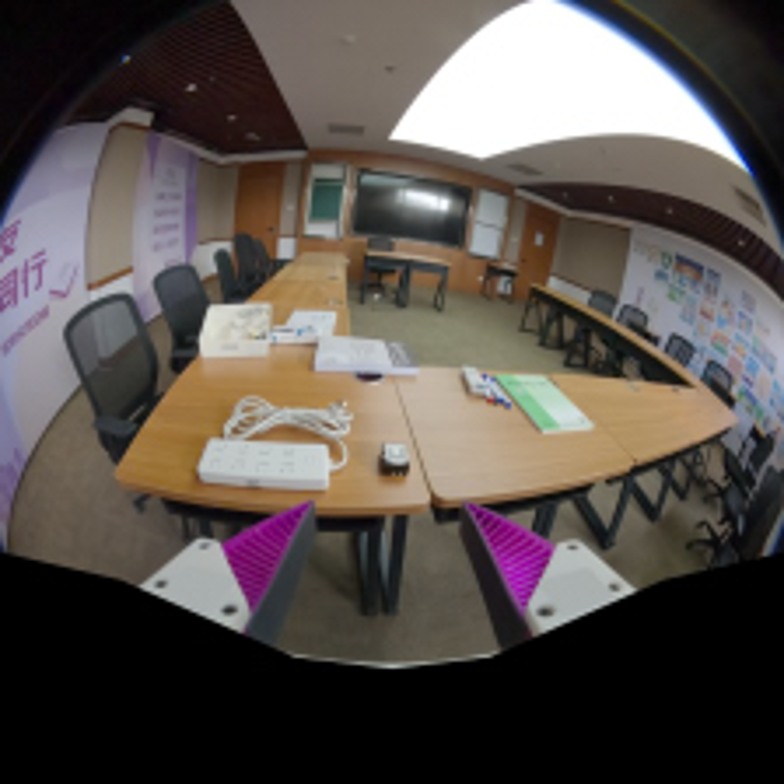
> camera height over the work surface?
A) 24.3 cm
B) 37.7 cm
B
